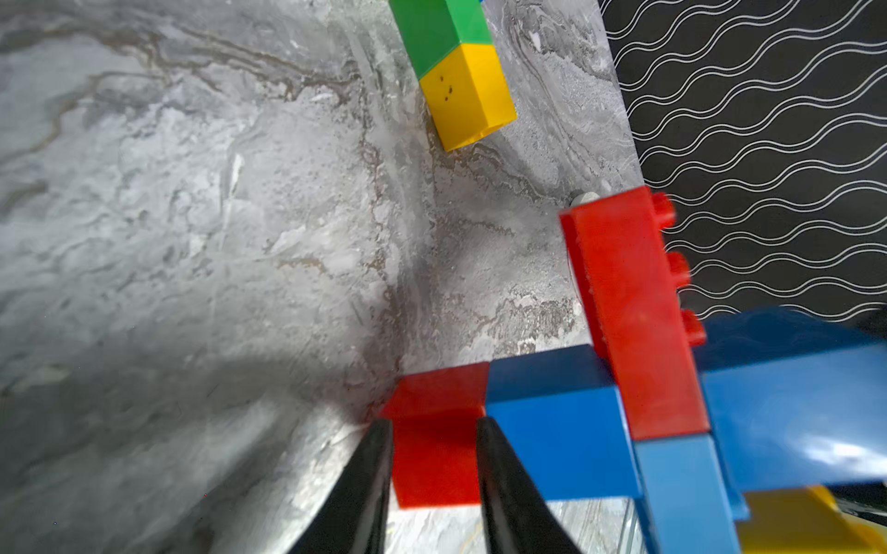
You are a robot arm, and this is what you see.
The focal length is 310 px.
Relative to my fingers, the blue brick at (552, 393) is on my right.
